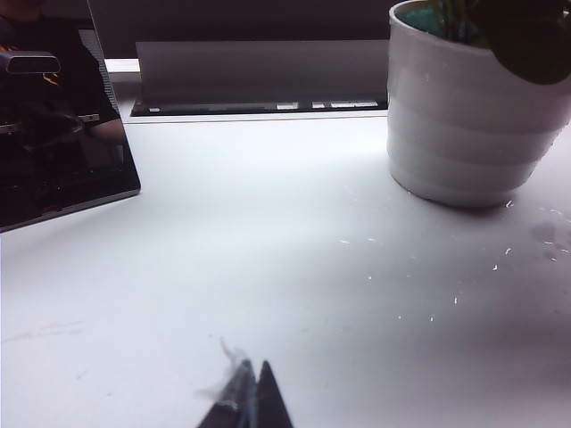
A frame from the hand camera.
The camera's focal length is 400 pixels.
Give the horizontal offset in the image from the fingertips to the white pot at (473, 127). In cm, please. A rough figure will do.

Around 13 centimeters to the right.

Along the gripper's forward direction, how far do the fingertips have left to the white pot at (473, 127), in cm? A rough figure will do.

22 centimeters.

